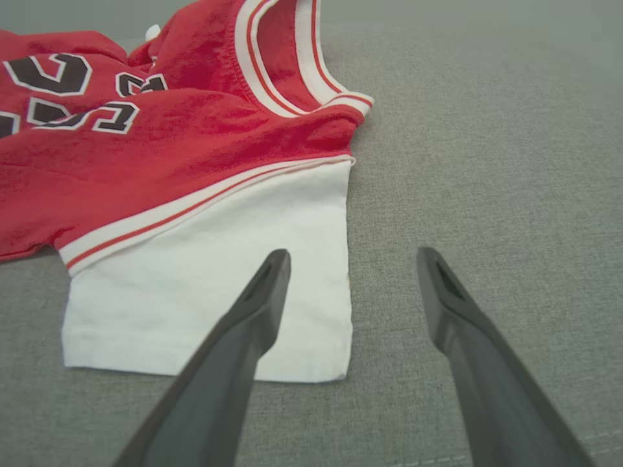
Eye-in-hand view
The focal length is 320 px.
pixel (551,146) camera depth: 21 cm.
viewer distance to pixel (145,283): 17 cm.
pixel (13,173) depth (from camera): 21 cm.
